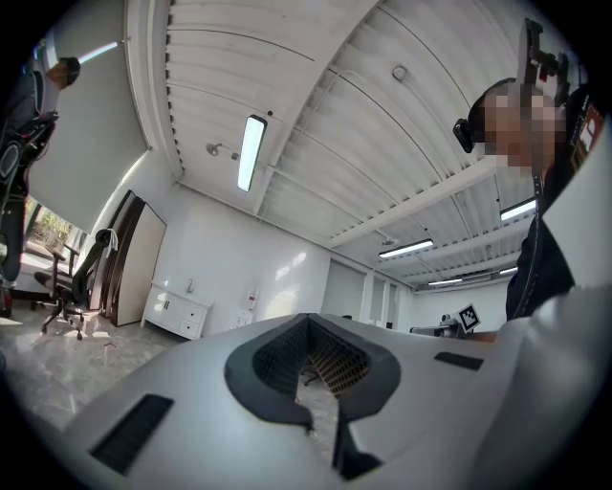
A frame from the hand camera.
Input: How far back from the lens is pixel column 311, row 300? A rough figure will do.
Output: 129 in
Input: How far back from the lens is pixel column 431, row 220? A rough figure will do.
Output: 82 in
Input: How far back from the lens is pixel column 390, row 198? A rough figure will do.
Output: 79 in
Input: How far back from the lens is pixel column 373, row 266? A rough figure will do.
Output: 169 in
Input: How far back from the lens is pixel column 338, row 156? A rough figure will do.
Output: 64 in
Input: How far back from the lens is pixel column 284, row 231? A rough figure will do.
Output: 136 in
